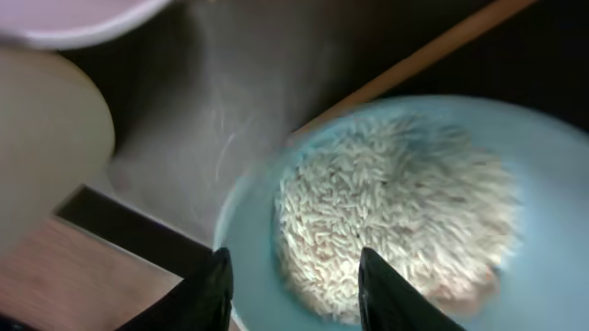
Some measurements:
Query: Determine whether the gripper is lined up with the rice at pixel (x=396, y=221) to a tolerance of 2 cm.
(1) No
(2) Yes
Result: (1)
